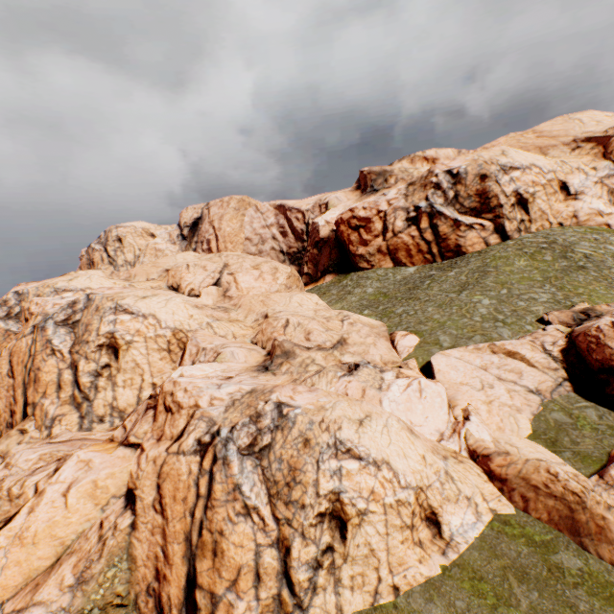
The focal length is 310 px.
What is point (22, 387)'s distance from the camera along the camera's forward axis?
1185 inches

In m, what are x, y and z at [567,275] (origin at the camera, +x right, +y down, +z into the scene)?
(27.39, -3.28, 32.28)

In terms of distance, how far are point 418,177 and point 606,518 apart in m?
48.9

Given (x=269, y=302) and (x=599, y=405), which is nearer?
(x=599, y=405)

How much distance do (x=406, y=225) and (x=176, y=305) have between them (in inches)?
1389

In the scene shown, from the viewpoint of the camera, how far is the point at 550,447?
657 inches

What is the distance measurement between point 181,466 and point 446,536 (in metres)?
12.4

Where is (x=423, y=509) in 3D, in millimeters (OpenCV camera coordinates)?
(5075, 8835, 13367)

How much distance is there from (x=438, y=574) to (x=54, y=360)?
33.6 meters

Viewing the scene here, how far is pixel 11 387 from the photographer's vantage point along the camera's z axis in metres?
31.7

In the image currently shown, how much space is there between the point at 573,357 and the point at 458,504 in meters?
14.7

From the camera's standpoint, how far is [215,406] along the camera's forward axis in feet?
55.1

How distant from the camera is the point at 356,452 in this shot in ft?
43.3

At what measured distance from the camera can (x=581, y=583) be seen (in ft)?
35.2

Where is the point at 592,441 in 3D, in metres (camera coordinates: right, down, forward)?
(15.27, 7.21, 16.42)

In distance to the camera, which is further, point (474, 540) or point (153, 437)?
point (153, 437)

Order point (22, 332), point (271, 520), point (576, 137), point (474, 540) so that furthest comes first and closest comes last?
point (576, 137) > point (22, 332) > point (474, 540) > point (271, 520)

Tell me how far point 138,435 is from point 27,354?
69.1 feet

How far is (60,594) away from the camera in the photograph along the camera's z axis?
1355 centimetres

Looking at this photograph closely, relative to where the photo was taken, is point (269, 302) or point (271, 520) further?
point (269, 302)

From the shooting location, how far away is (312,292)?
55.0 meters

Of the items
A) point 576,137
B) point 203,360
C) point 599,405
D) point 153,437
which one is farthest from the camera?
point 576,137

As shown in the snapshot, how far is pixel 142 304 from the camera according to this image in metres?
30.9
